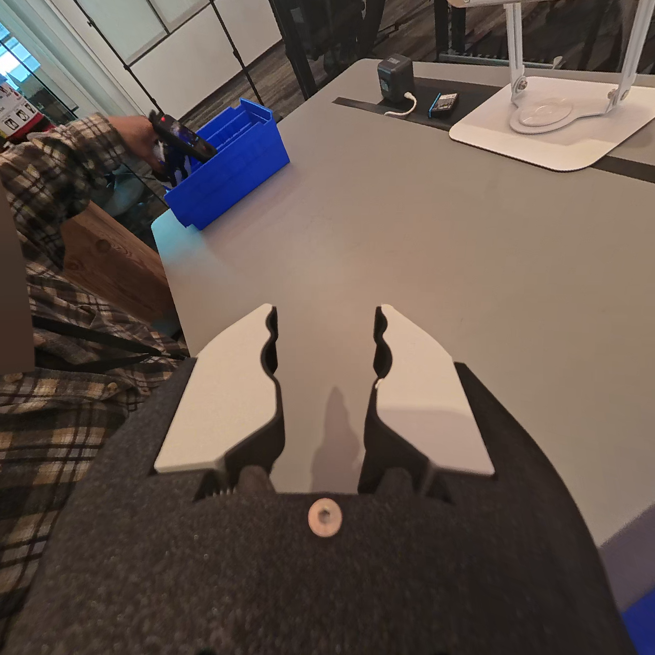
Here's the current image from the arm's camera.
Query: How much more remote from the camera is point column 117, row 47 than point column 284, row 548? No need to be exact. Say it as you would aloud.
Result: Eleven feet.
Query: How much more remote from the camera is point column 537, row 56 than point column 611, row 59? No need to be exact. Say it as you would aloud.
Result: One foot.
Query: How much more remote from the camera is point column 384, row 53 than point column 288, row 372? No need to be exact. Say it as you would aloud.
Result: Seven feet.
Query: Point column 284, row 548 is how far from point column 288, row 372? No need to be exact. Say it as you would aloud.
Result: One foot.
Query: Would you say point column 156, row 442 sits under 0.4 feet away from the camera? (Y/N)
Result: Y.
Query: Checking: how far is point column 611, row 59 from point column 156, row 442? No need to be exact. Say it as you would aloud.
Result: Eight feet.
